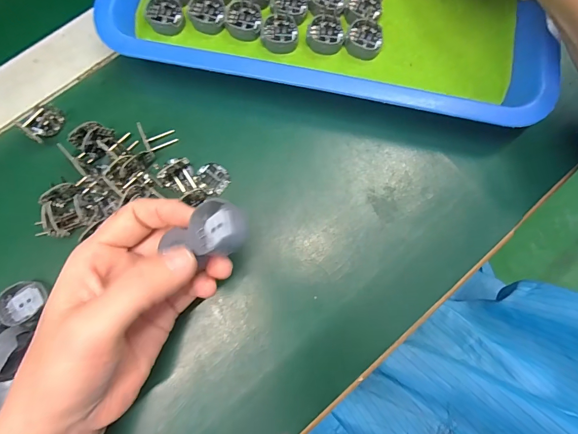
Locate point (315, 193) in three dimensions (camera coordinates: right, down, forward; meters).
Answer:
(0.019, -0.017, 0.252)

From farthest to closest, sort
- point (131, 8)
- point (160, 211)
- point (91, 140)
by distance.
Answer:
point (131, 8) → point (91, 140) → point (160, 211)

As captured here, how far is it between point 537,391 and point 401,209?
0.132 meters

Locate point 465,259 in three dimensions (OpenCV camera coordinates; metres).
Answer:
(0.123, 0.030, 0.247)

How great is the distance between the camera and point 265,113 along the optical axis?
0.853ft

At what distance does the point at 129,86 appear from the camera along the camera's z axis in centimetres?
26.4

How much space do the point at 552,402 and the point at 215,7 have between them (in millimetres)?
342

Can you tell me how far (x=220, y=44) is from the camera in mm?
268

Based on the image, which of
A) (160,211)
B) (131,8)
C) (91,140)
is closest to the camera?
(160,211)

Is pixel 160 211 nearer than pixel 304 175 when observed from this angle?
Yes

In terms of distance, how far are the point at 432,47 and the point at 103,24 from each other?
0.248 m

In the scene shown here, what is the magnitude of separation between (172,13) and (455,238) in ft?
0.886

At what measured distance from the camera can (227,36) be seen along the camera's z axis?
27.1 cm

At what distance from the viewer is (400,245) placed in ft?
0.816

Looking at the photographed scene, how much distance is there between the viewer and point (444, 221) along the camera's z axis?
25.1 centimetres

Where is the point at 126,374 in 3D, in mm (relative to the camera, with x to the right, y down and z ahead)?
(-85, 82, 180)

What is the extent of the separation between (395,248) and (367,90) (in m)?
0.112

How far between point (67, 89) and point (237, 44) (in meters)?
0.134

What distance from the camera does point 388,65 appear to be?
0.891 feet

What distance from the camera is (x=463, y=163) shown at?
0.853 feet

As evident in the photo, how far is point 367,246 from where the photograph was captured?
0.247 m

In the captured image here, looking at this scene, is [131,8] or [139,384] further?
[131,8]

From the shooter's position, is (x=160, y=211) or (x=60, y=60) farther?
(x=60, y=60)
